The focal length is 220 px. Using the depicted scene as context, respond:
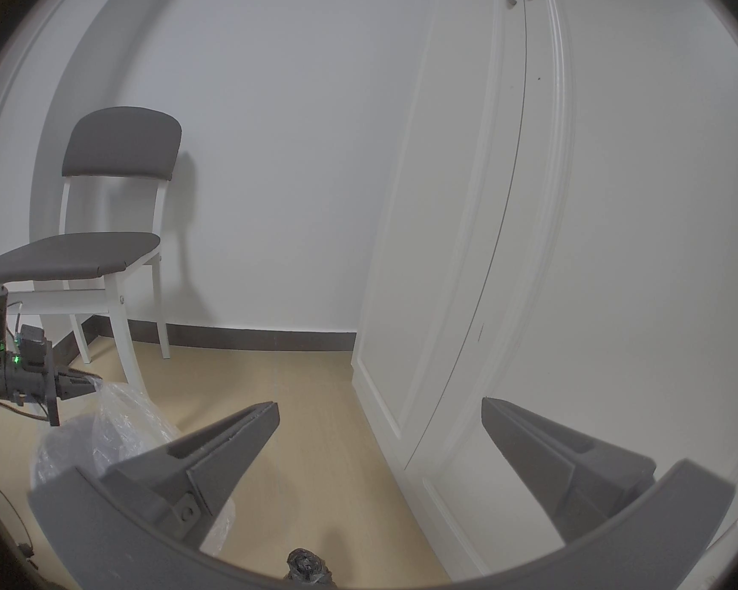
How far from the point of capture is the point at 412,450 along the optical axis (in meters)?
0.368

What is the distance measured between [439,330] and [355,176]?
0.619 m

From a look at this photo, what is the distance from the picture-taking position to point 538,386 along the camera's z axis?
0.176 meters

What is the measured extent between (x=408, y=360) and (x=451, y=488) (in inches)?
9.38

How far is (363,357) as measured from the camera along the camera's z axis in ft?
2.111

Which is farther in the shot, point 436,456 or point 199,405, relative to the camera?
point 199,405

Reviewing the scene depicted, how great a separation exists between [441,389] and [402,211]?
14.65 inches

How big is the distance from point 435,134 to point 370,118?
0.425 m

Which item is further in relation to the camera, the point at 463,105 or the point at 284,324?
the point at 284,324

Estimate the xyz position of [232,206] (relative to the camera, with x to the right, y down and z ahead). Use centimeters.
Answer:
(-44.1, -28.5, 61.6)

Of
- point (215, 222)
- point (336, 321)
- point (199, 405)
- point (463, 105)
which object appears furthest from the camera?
point (336, 321)

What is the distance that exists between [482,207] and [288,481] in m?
0.641

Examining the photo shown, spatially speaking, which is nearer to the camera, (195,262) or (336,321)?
(195,262)

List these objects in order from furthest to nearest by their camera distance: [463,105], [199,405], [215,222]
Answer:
[215,222] → [199,405] → [463,105]

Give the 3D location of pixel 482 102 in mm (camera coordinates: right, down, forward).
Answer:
(166, -285, 235)

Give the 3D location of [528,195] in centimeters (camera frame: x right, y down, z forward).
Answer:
(17.4, -10.9, 19.4)

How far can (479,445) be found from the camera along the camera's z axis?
23.2 centimetres

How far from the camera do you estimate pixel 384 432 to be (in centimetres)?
48.2

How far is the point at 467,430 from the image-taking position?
256 mm

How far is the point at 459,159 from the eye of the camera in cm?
29.6

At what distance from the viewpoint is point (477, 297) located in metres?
0.267

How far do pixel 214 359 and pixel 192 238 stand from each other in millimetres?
432

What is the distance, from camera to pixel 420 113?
15.54 inches
